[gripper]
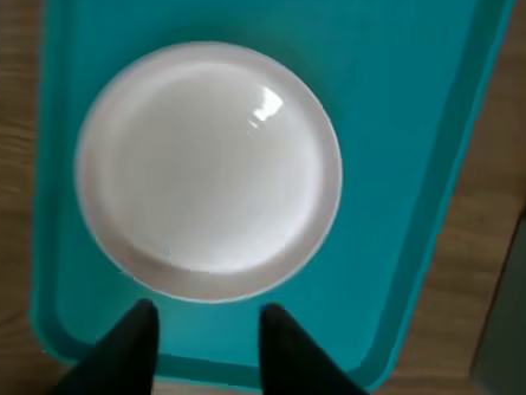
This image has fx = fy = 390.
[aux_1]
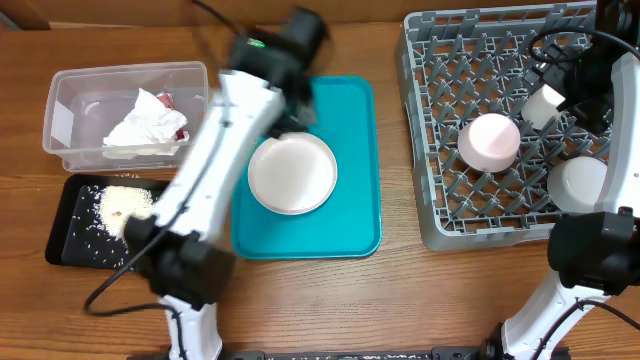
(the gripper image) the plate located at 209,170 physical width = 194 millimetres.
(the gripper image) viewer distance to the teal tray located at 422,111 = 282 millimetres.
